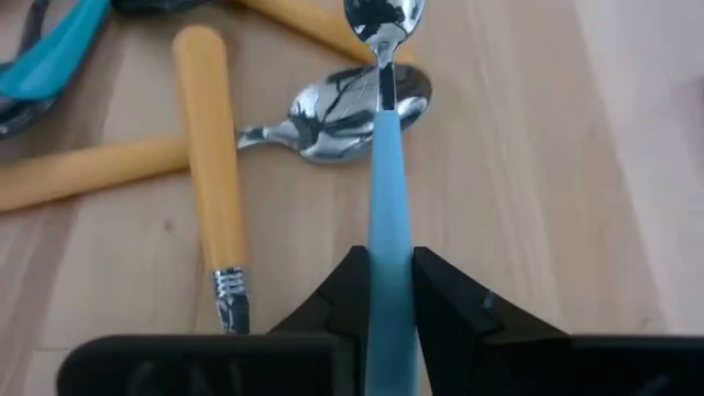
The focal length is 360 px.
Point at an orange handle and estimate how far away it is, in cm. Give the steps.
Pixel: (199, 45)
Edge pixels: (189, 150), (234, 144)
Span in pixels = √((234 − 189)² + (150 − 144)²) = 45 px
Real span ≈ 1.6 cm
Depth = focal length × real span ÷ span in pixels = 360 × 1.6 ÷ 45 = 12.8 cm
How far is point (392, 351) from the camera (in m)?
0.092
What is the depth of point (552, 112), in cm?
17.7
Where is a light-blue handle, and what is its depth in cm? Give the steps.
Pixel: (37, 76)
Edge pixels: (45, 36), (75, 69)
Span in pixels = √((75 − 45)² + (69 − 36)²) = 45 px
Real span ≈ 1.7 cm
Depth = focal length × real span ÷ span in pixels = 360 × 1.7 ÷ 45 = 13.6 cm
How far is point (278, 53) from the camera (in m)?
0.164
